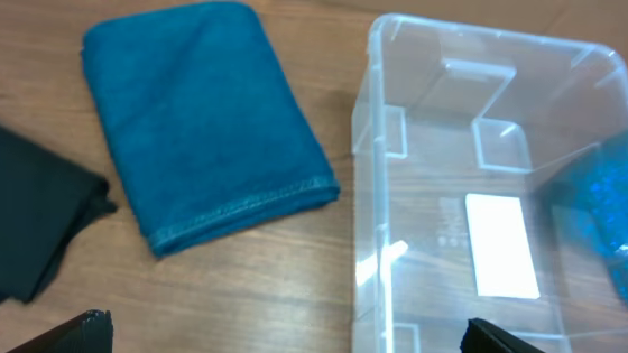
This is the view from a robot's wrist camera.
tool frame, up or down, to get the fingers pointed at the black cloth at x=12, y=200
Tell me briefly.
Move down.
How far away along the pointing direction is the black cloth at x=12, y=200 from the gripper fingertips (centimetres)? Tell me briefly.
Roughly 24.6 centimeters ahead of the tips.
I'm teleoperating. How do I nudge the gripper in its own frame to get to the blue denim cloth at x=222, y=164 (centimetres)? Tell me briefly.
Move 6.5 centimeters left, 5.9 centimeters down and 28.7 centimeters forward.
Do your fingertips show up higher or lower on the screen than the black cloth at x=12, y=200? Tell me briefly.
In the image, the fingertips appear lower than the black cloth at x=12, y=200.
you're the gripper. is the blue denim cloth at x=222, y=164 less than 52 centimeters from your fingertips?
Yes
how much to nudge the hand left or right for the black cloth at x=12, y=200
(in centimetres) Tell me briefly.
Approximately 26.6 centimeters left.
